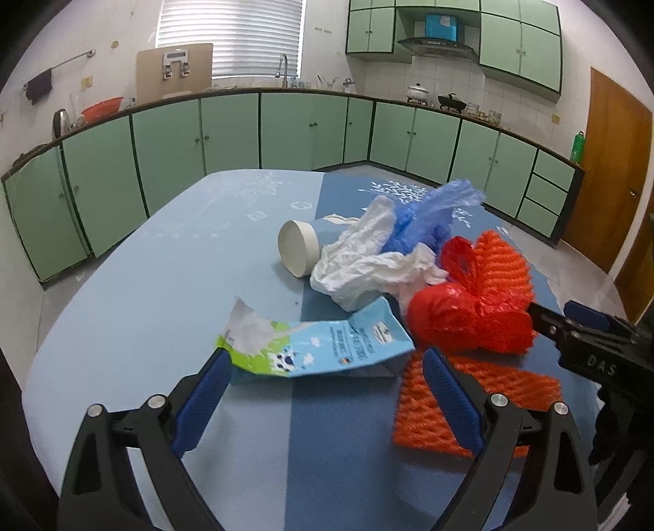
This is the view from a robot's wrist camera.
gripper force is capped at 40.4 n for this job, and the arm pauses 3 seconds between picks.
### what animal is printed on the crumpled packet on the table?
a black and white cow

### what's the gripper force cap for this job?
the gripper force is capped at 40.4 n.

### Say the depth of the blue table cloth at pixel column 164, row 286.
208 millimetres

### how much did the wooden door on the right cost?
i can't tell its price from a photo.

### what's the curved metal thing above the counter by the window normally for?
running water into the sink

